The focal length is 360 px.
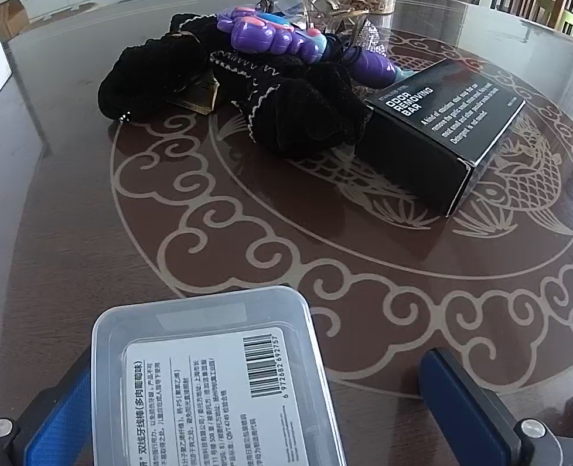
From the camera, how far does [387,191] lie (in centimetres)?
16.8

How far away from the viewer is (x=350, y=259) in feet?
0.472

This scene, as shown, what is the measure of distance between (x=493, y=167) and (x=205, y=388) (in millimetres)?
196

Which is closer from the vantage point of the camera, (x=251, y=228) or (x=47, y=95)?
(x=251, y=228)

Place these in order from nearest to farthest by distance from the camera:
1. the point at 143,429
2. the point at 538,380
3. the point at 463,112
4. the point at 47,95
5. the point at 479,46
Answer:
1. the point at 143,429
2. the point at 538,380
3. the point at 463,112
4. the point at 47,95
5. the point at 479,46

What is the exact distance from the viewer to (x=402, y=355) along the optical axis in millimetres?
119

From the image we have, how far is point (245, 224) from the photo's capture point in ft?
0.499

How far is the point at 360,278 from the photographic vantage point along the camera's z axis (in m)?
0.138

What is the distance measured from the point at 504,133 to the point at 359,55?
0.091m

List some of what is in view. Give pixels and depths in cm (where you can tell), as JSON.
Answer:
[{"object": "purple toy", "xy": [269, 38], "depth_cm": 15.7}, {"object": "table", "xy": [392, 310], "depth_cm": 13.0}, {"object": "clear floss box", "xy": [225, 445]}]

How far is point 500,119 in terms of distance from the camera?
15.7 centimetres

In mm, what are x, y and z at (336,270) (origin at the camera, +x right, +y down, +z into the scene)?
(19, 15, 140)

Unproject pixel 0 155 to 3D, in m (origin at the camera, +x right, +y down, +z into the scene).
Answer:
(-0.193, -0.056, 0.184)

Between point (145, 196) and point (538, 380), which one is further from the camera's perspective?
point (145, 196)

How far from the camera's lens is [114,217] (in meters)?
0.152

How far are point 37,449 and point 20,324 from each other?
8.1cm

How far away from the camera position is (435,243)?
150 millimetres

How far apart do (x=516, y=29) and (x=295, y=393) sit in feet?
2.052
